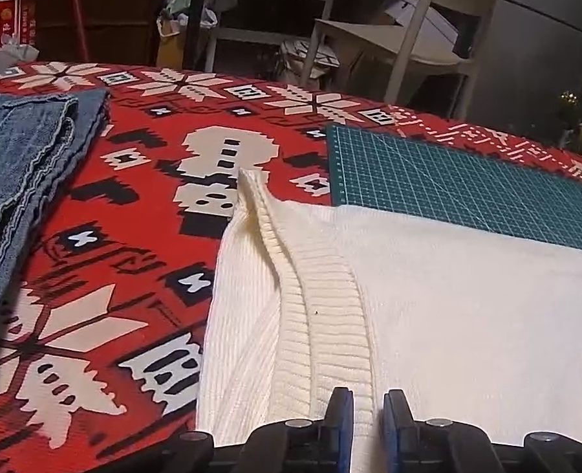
Q: How far into the scene is the red patterned tablecloth near [110, 294], counting from the camera in centimeters?
A: 20.7 centimeters
Q: The green cutting mat near [466, 190] is how far from the camera in centimeters?
A: 35.1 centimeters
Q: the camera and the cream knit sweater near [531, 319] more than 38 centimeters apart? Return a boolean.
A: False
Q: Find which of the point at [289, 72] and the point at [188, 25] lies farther from the camera.
A: The point at [289, 72]
Q: 380 centimeters: is the point at [154, 60] farther than that from the camera? Return a boolean.
A: False
